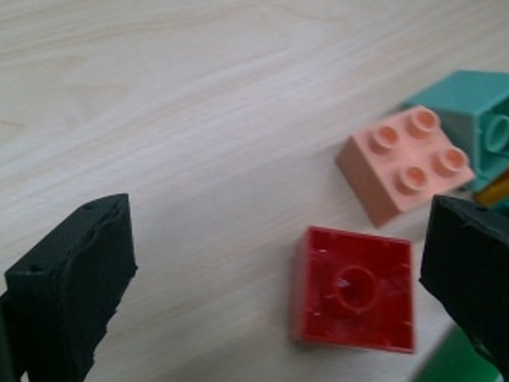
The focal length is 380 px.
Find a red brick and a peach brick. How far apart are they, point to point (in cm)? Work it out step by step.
Red brick: pixel (354, 286), depth ≈ 11.5 cm
Peach brick: pixel (404, 162), depth ≈ 12.5 cm
Difference across the image ≈ 4.3 cm
Depth difference = 12.5 - 11.5 = 1.0 cm
Distance = sqrt(difference across the image^2 + depth difference^2) = sqrt(4.3^2 + 1.0^2) = 4.4 cm
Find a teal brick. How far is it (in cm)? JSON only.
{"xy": [490, 118], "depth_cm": 13.2}
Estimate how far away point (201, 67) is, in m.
0.159
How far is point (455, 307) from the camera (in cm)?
8.3
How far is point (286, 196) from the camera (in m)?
0.140
